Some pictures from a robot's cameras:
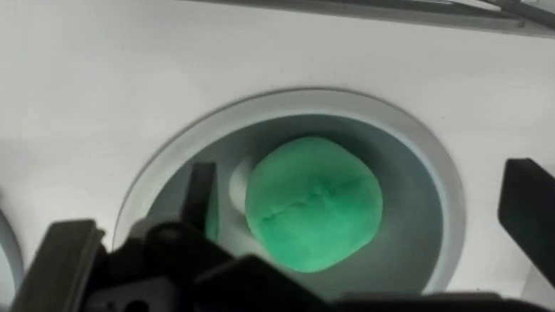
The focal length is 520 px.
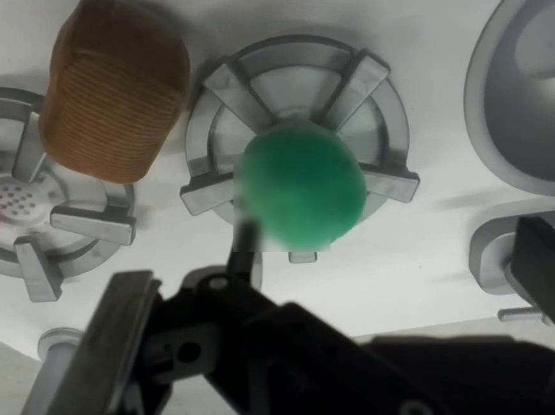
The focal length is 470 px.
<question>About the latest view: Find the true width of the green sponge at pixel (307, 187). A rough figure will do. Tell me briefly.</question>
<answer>The span of the green sponge at pixel (307, 187) from edge to edge is 6 cm.</answer>
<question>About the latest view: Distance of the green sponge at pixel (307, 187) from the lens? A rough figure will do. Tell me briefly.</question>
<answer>The green sponge at pixel (307, 187) sits 20 cm from the camera.</answer>
